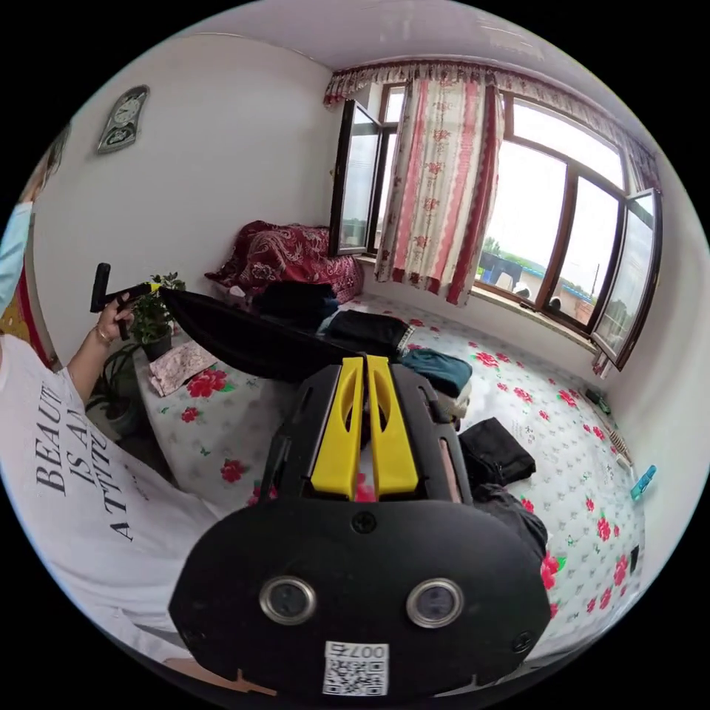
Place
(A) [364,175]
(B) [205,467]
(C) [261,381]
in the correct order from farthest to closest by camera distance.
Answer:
(A) [364,175] > (C) [261,381] > (B) [205,467]

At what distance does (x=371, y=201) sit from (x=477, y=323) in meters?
1.53

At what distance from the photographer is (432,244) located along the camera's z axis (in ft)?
4.72

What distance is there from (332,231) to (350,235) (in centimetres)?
32.3

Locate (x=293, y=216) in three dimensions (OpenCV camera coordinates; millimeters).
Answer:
(-564, -1323, 1555)

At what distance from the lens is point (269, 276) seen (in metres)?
1.24

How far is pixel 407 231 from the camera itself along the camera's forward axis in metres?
1.51

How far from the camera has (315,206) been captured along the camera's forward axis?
166.2cm

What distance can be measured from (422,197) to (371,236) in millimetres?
731

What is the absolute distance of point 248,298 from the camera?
1.19m

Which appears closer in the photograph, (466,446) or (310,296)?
(466,446)

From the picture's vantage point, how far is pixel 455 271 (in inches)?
56.84

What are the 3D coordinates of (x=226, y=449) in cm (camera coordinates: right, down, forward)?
(-43.1, 28.5, 57.7)

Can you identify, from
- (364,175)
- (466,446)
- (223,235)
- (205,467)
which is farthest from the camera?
(364,175)

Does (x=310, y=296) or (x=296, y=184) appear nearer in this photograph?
(x=310, y=296)

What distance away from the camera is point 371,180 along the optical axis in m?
1.51

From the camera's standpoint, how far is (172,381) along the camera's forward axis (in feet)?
2.43

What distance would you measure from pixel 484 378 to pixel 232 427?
4.318 ft

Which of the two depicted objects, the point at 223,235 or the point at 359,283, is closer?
the point at 223,235

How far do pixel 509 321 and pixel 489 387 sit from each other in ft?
2.59

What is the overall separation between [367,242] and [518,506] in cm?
231.9

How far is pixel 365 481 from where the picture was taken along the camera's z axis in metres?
0.57

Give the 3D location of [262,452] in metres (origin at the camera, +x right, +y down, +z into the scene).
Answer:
(-0.307, 0.289, 0.601)
